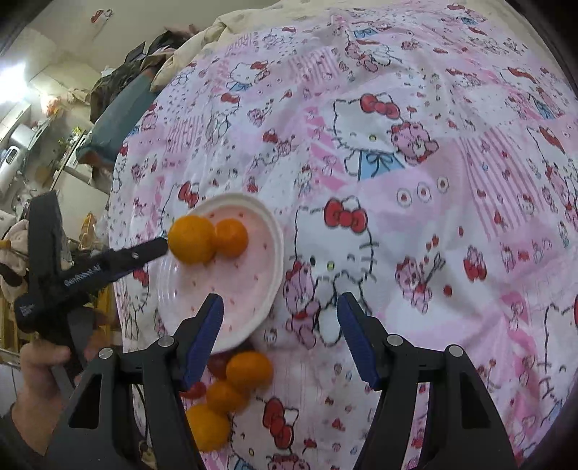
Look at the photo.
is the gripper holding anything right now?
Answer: no, nothing between the fingers
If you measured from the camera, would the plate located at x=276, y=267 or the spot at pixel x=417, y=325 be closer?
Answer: the spot at pixel x=417, y=325
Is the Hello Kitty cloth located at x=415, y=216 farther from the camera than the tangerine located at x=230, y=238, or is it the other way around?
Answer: the tangerine
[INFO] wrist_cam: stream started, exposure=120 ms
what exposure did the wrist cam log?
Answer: 120 ms
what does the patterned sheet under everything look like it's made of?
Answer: It looks like printed fabric.
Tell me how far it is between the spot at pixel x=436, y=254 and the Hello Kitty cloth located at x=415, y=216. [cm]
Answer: around 4.0 centimetres
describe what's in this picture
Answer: A black two-fingered gripper is over a white and pink cloth with a cat and bow print, near a white plate with two orange fruits on it and more fruit lying beside it.
